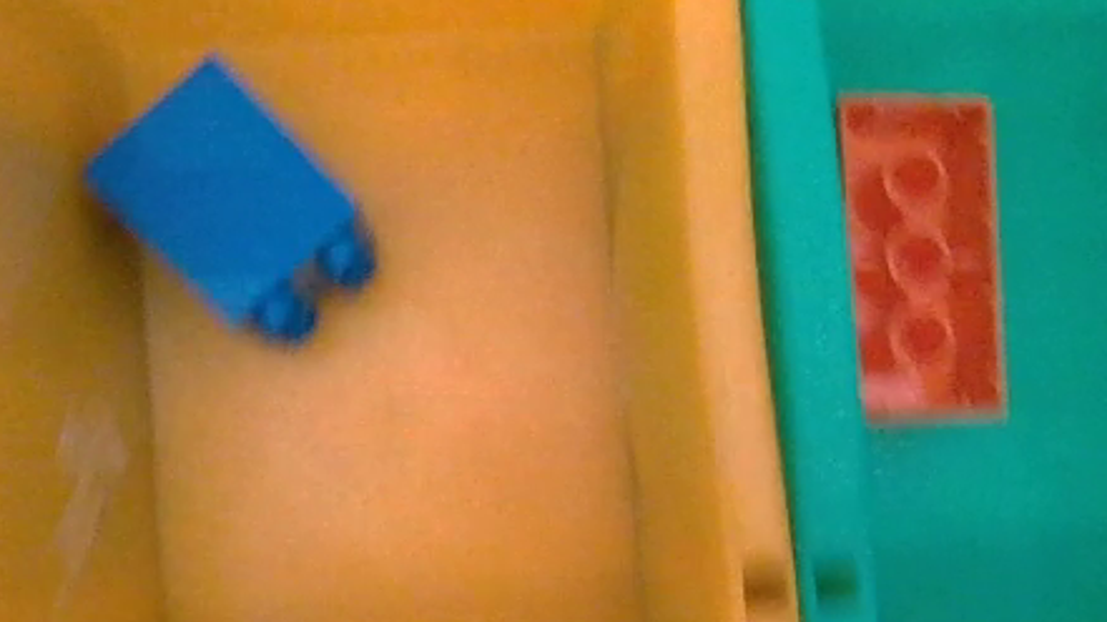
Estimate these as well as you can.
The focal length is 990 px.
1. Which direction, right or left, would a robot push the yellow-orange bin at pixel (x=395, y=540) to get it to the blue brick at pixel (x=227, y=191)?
left
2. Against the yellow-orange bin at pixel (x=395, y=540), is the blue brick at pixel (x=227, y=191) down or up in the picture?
up
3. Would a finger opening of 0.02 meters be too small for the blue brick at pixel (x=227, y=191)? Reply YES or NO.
YES
